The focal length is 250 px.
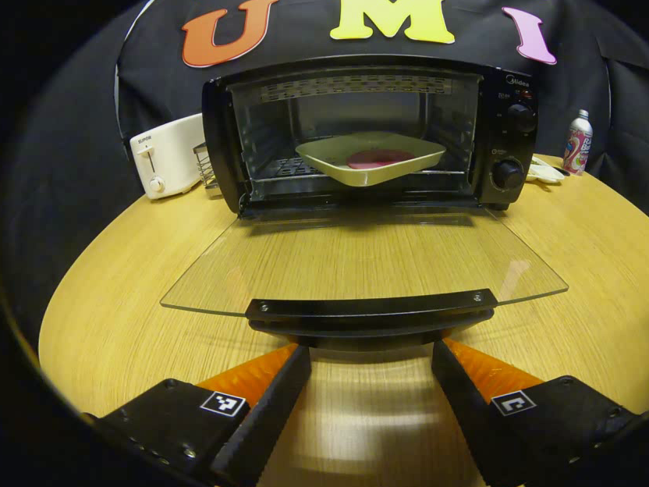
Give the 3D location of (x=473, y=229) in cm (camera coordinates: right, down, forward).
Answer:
(14.6, -1.6, 21.3)

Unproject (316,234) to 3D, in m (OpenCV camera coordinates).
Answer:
(-0.008, -0.010, 0.244)

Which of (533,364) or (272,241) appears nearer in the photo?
(533,364)

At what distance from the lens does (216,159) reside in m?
0.226

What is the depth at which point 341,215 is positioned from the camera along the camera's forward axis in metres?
0.267

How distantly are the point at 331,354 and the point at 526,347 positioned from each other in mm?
128

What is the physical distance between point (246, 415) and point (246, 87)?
26.7cm

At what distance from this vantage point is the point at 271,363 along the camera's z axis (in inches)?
4.56

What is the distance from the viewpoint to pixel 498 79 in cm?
13.1

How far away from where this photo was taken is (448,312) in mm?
99

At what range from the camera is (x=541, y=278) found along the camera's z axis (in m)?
0.146

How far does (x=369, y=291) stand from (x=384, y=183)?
126 mm

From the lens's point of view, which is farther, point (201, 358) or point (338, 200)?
point (338, 200)

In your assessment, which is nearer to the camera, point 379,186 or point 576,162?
point 379,186

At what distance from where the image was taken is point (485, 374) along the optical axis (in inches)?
3.15

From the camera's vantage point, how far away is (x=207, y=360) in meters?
0.143

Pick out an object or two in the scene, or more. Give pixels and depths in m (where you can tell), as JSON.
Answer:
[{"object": "white toaster", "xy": [166, 154]}, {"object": "pale square plate", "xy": [370, 160], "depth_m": 0.243}, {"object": "wooden table", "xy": [618, 268]}, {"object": "small wire rack", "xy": [205, 165]}, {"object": "black electric oven", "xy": [501, 134], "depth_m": 0.164}]

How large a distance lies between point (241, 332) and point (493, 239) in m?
0.235
